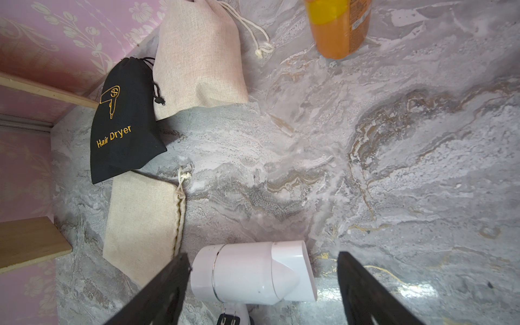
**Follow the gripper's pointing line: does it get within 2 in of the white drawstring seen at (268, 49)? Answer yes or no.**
No

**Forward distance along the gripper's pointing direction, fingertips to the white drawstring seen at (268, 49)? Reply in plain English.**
I'd say 10.8 in.

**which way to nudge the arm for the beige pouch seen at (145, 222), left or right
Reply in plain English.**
For the beige pouch seen at (145, 222), it's left.

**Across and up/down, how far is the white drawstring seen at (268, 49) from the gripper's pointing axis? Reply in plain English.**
Move 0.4 in to the right and 4.1 in up.

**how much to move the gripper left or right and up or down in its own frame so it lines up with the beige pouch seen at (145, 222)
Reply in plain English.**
The sideways and vertical offset from the gripper's axis to the beige pouch seen at (145, 222) is 9.9 in to the left and 7.9 in down.

